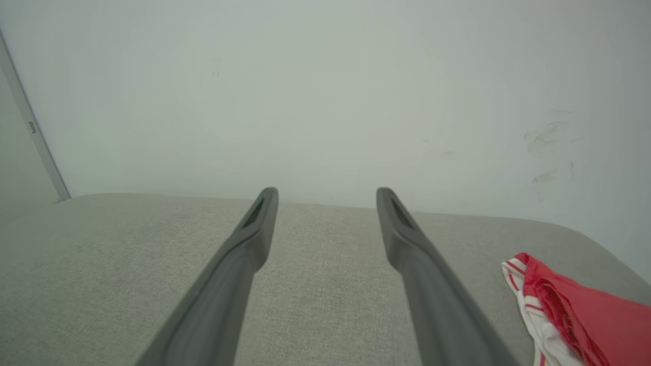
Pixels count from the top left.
I want to know how far pixel [528, 48] is from the camera.
(A) 39 inches
(B) 184 inches
(C) 18 inches
(D) 85 inches
C
In this picture, how far from the camera is pixel [356, 122]?
(A) 23 inches
(B) 40 inches
A
For my depth test, please say which of pixel [269, 199] and pixel [66, 85] is the farther object.
(A) pixel [269, 199]
(B) pixel [66, 85]
B
